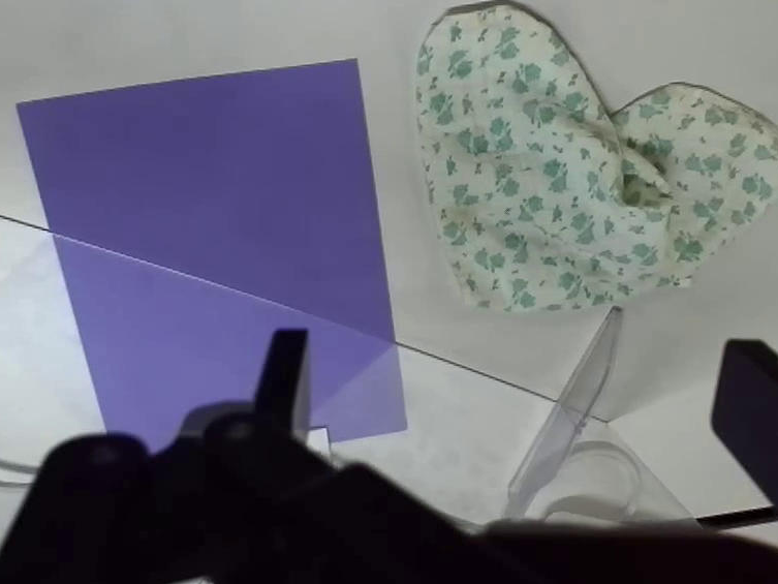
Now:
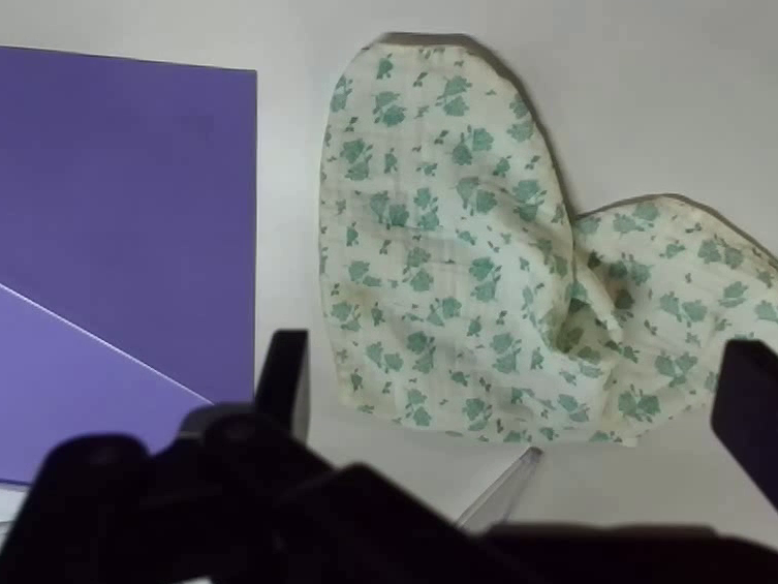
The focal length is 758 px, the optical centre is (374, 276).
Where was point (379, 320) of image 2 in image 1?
[480, 231]
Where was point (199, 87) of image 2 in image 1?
[315, 80]
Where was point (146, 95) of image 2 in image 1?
[276, 95]
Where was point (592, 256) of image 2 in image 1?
[629, 141]
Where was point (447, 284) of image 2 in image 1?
[530, 186]
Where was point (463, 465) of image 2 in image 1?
[563, 334]
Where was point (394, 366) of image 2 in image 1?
[498, 264]
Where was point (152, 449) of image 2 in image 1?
on the gripper
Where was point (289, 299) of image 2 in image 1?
[408, 229]
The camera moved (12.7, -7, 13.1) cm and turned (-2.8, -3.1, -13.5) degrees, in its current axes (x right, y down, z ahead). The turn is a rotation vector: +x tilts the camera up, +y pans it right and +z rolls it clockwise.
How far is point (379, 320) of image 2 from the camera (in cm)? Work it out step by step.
Match in image 1: (480, 231)
Lens distortion: small
Corrected for the turn = (480, 231) rotated by (2.8, 3.1, 13.5) degrees = (534, 225)
Disparity in x = 534 - 379 = 155 px
Pixels from centre = 534 - 374 = 160 px
Depth = (focal length * move right - pixels from centre * move ahead) / disparity = (758 * 12.7 - 160 * 13.1) / 155 = (9626.6 - 2096) / 155 = 7530.6 / 155 = 48.6 cm
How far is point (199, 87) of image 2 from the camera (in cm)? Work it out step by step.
Match in image 1: (315, 80)
Lens distortion: small
Corrected for the turn = (315, 80) rotated by (2.8, 3.1, 13.5) degrees = (408, 37)
Disparity in x = 408 - 199 = 209 px
Pixels from centre = 408 - 374 = 34 px
Depth = (focal length * move right - pixels from centre * move ahead) / disparity = (758 * 12.7 - 34 * 13.1) / 209 = (9626.6 - 445.4) / 209 = 9181.2 / 209 = 43.9 cm
